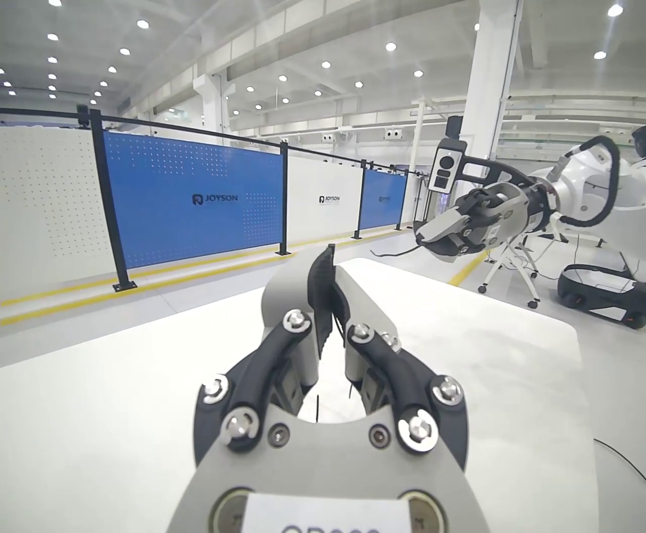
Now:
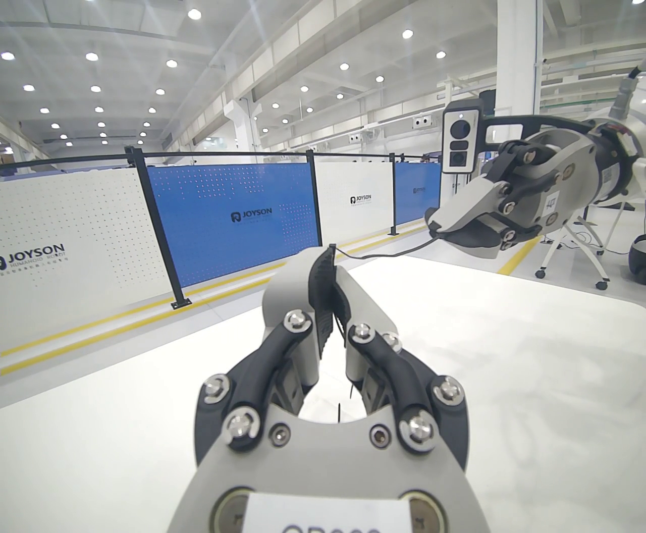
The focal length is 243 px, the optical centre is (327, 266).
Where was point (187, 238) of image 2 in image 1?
[140, 215]
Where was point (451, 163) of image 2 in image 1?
[435, 184]
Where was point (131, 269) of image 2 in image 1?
[69, 243]
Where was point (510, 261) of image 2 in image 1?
[458, 274]
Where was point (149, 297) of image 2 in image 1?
[87, 276]
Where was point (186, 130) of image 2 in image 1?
[148, 98]
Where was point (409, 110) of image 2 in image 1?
[383, 120]
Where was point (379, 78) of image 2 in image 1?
[358, 84]
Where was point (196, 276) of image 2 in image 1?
[144, 258]
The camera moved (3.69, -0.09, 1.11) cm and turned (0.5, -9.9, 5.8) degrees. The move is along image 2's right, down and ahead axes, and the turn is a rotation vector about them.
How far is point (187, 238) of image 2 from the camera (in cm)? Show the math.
In image 1: (140, 215)
Lens distortion: too large to triangulate
Estimated depth ~ 185.8 cm
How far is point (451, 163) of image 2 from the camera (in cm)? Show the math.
In image 1: (435, 184)
Lens distortion: small
Without the rotation = (435, 184) rotated by (-0.5, 9.9, -5.8) degrees = (479, 165)
Disparity in x = 479 - 451 = 28 px
Pixels from centre = 479 - 327 = 152 px
Depth = (focal length * move right - pixels from centre * move ahead) / disparity = (243 * 3.69 - 152 * 1.11) / 28 = (896.67 - 168.72) / 28 = 727.95 / 28 = 26.0 cm
